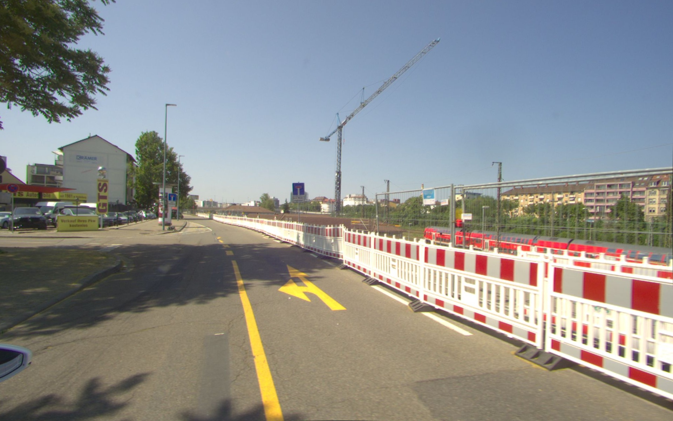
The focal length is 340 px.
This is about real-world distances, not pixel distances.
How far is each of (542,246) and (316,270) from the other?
2152 inches

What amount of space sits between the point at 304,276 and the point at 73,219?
24.3 metres

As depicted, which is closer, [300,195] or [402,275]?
[402,275]

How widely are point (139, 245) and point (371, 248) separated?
12507mm

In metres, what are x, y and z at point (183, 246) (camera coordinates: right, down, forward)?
(-6.80, 1.28, 15.31)

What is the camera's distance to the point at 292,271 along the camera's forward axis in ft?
30.5

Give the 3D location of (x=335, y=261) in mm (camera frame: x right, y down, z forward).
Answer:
(-60, 1395, 11210)

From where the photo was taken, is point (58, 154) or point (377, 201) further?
point (58, 154)

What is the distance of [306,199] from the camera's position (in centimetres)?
1720

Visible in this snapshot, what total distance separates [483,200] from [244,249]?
1089cm

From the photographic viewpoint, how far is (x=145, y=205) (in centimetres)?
7569

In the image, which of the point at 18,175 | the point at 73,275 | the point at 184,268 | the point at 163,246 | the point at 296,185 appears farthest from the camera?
the point at 18,175

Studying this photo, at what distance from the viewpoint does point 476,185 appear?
5.43m

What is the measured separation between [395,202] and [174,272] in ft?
19.5

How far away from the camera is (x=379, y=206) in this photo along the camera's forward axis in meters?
9.05

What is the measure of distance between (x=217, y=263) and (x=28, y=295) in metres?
4.75

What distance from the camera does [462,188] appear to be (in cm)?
577

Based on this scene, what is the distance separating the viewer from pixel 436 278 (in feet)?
27.9

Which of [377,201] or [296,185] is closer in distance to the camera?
[377,201]

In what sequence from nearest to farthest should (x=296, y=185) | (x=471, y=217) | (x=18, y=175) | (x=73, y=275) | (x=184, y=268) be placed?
1. (x=471, y=217)
2. (x=73, y=275)
3. (x=184, y=268)
4. (x=296, y=185)
5. (x=18, y=175)

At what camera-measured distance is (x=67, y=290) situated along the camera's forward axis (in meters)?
6.65

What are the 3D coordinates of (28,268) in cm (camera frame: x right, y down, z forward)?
(-709, 115, 792)

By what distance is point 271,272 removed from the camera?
29.5 ft
